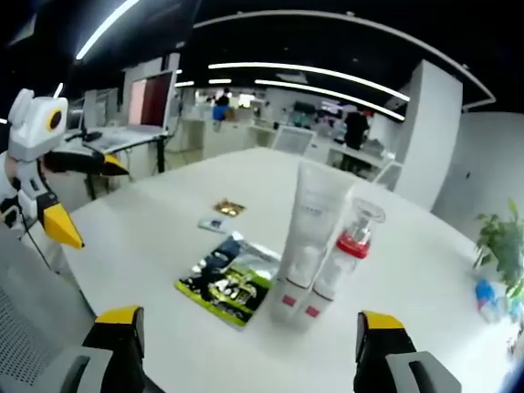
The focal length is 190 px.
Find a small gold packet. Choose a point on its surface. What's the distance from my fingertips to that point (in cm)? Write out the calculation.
Where the fingertips would meet: pixel (261, 301), depth: about 12.8 cm
Small gold packet: pixel (230, 207), depth: about 46.9 cm
Ahead = object depth - fingertip depth = 46.9 - 12.8 = 34.1 cm
Right of the fingertips: about -4.8 cm
Down from the fingertips: about -9.3 cm
Straight-line distance = sqrt(ahead^2 + right^2 + down^2) = sqrt(34.1^2 + (-4.8)^2 + (-9.3)^2) = 35.7 cm
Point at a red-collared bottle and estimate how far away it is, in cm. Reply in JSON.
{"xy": [350, 246], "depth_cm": 17.6}
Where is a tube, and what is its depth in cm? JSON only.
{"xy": [314, 232], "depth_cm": 19.9}
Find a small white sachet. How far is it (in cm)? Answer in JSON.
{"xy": [212, 225], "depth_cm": 39.7}
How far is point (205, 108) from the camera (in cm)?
279.1
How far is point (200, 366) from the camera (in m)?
0.168
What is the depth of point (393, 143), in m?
3.630
